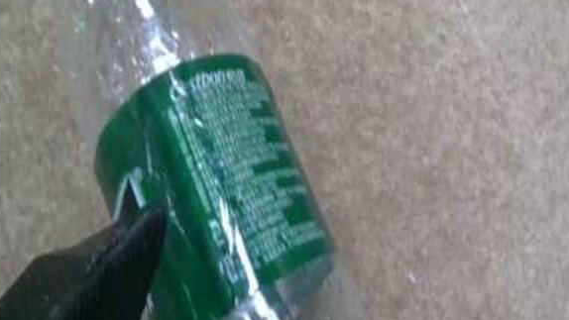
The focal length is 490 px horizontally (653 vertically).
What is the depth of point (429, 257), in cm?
23.8
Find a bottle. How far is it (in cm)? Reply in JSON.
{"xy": [256, 311], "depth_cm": 13.2}
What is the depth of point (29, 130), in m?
0.18
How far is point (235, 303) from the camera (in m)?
0.13
